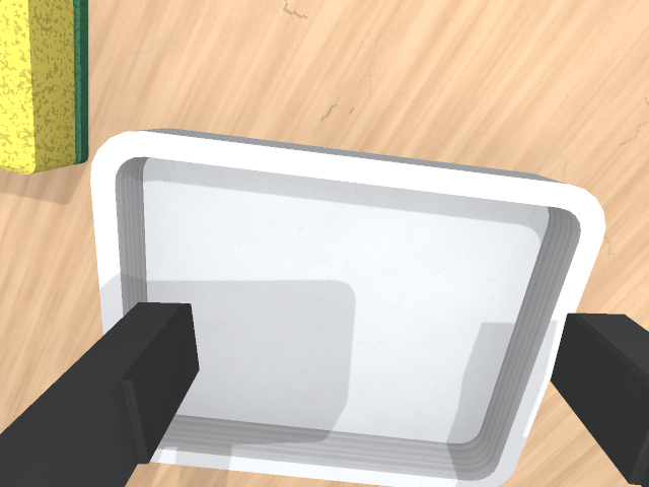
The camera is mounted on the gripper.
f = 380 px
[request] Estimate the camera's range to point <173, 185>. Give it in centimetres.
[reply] 12.9 cm.
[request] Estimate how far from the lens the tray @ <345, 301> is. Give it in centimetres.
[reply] The depth is 14.3 cm.
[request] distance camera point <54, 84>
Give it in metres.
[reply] Estimated at 0.106 m.
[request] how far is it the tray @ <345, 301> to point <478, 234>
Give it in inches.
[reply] Around 2.1 in, point to point.
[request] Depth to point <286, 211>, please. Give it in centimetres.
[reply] Roughly 13.1 cm.
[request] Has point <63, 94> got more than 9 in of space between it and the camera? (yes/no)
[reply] No
